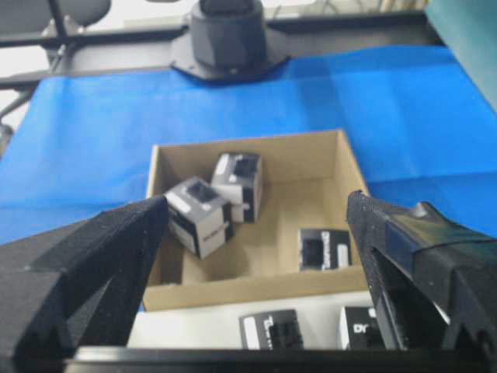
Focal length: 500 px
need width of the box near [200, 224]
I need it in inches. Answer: Edge to edge, the box near [200, 224] spans 3.1 in.
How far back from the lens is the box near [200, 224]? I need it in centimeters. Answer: The box near [200, 224] appears at a camera distance of 49.8 cm.
